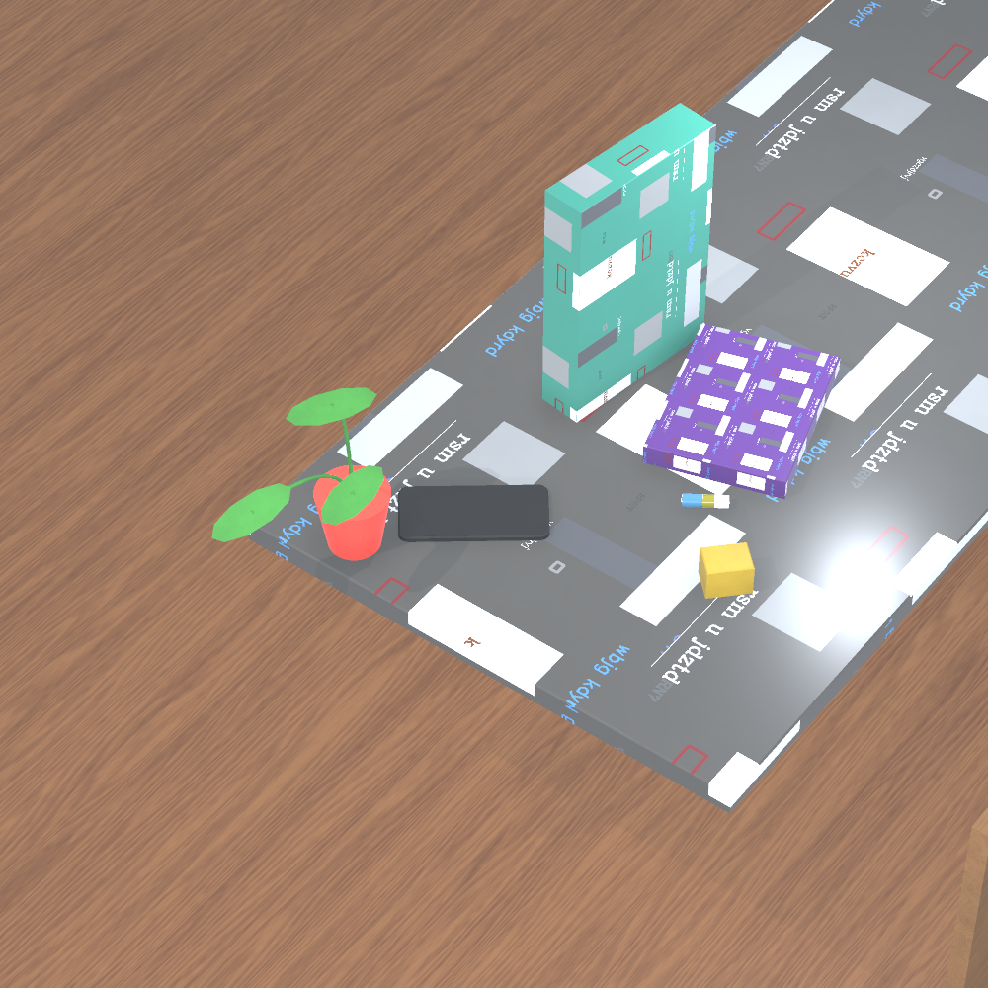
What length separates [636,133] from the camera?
3.31m

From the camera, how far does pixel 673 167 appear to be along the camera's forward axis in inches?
130.16

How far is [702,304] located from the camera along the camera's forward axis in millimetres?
3502

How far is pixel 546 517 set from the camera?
3328mm

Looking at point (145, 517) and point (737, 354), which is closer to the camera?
point (737, 354)

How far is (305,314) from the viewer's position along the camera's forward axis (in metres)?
4.67

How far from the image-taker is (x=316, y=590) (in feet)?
14.06

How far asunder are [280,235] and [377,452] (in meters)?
1.44

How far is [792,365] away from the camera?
346.4 cm

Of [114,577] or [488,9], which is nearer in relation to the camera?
[114,577]

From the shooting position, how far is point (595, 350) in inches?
133.32

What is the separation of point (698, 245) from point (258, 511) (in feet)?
2.00

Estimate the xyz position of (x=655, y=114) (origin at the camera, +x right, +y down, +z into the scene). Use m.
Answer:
(0.255, -0.599, 4.995)

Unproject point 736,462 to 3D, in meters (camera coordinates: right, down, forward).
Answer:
(0.257, -0.033, 3.359)

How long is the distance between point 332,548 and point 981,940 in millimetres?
791

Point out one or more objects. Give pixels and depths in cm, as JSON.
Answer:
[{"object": "phone", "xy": [473, 513], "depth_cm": 333.3}, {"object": "battery", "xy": [704, 501], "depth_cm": 333.9}]

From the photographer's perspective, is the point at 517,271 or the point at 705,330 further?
the point at 517,271

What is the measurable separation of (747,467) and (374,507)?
0.41 metres
